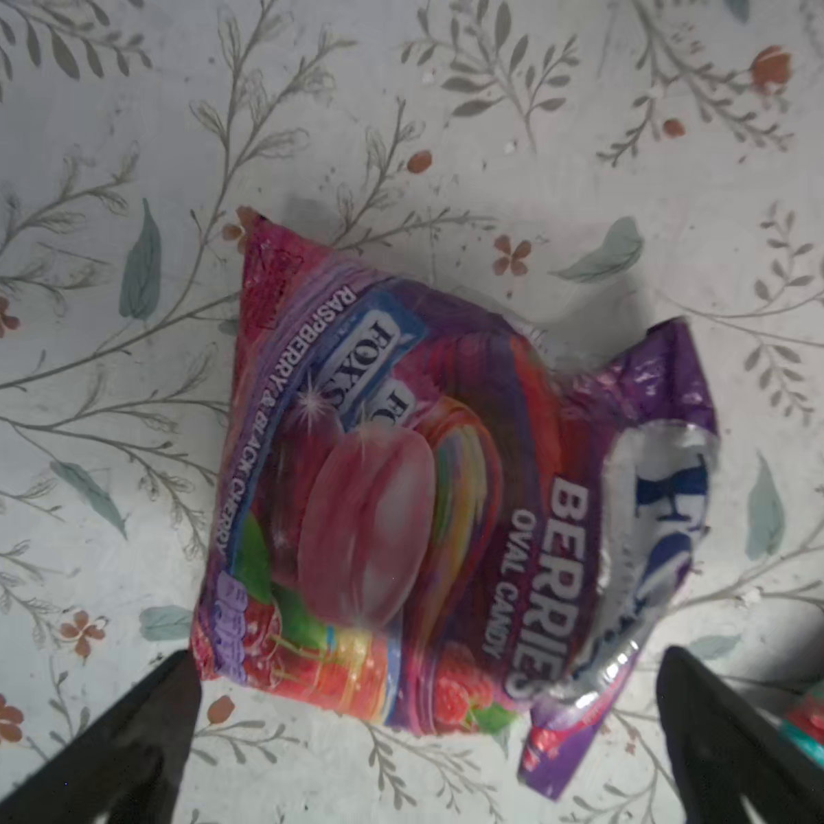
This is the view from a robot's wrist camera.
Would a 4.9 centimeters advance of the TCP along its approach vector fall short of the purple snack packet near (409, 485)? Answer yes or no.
No
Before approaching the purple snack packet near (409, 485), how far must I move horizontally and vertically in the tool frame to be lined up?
0.4 centimeters to the left and 2.8 centimeters up
